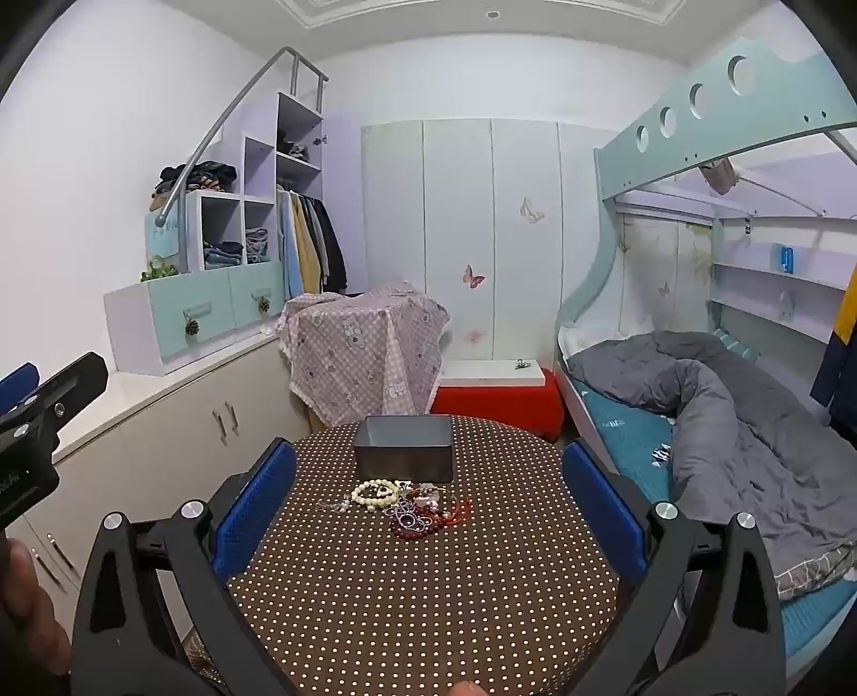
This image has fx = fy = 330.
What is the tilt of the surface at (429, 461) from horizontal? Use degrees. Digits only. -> 88
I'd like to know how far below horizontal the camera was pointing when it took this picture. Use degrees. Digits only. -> 17
